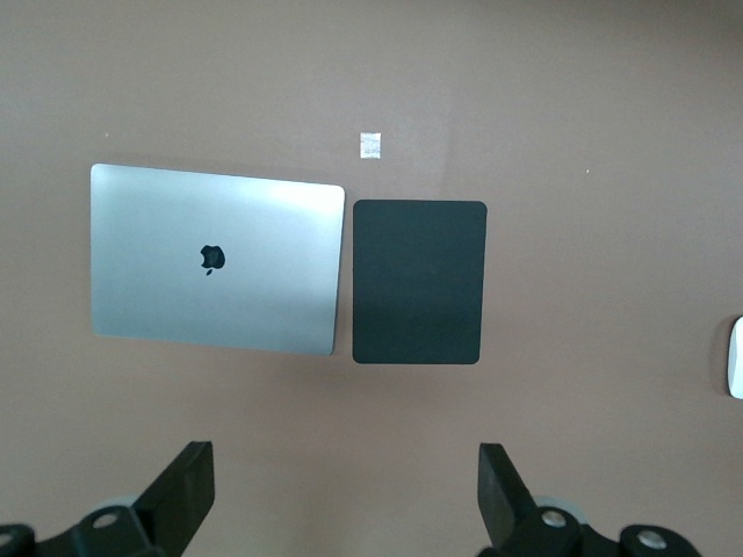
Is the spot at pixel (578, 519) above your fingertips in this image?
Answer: no
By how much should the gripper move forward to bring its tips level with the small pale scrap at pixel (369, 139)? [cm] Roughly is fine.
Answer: approximately 39 centimeters
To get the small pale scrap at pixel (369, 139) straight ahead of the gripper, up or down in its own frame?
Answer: up
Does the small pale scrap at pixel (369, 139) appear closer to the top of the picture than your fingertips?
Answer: yes
